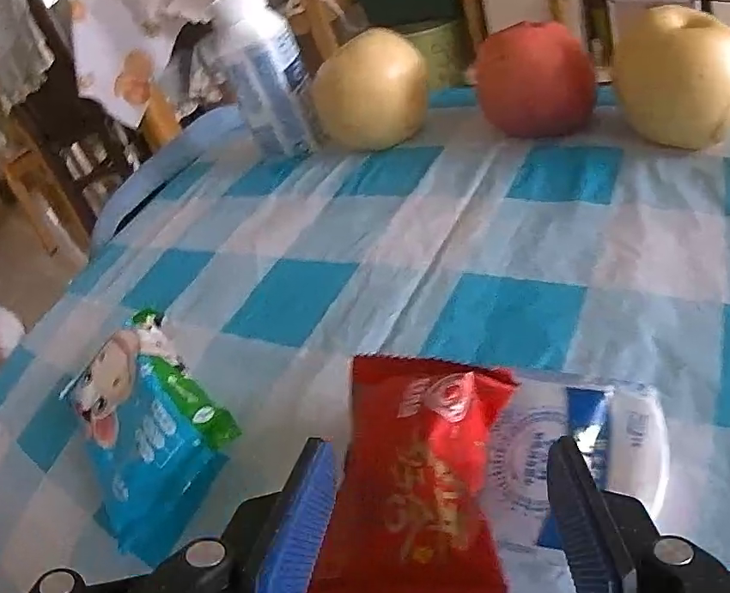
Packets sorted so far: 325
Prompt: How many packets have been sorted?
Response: 325 packets

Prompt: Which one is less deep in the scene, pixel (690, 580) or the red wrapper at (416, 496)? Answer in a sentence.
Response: Pixel (690, 580) is closer.

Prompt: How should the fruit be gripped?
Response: Gently, to avoid bruising it.

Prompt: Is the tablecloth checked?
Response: Yes, the tablecloth has a checked pattern.

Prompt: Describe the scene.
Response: A table covered with a blue and white checked cloth holds several packets near the gripper, including a shiny red one. Three round fruits and a white bottle stand toward the far edge. Wooden furniture is visible in the background.

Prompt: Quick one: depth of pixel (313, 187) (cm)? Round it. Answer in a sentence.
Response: I'd estimate 34 cm.

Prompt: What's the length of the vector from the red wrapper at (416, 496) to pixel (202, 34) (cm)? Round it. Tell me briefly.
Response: Close to 153 cm.

